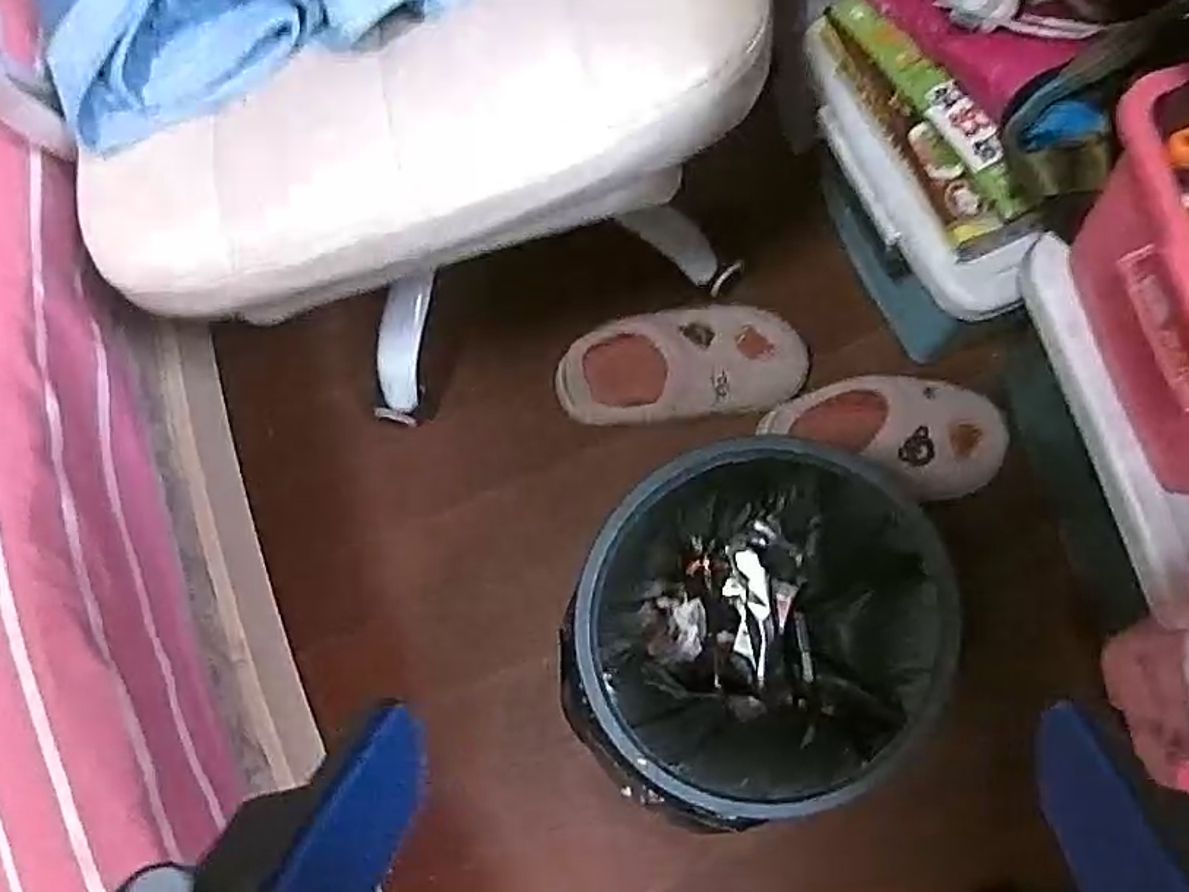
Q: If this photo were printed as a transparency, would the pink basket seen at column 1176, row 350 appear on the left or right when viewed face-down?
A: left
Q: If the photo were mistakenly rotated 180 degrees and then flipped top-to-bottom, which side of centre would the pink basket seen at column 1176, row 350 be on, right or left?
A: left
